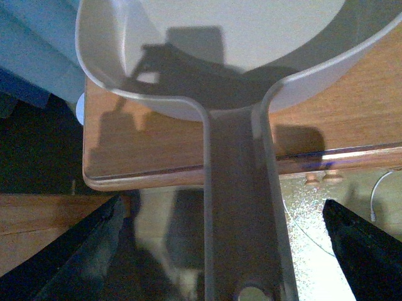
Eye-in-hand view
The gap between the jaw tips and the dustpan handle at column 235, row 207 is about 6 mm.
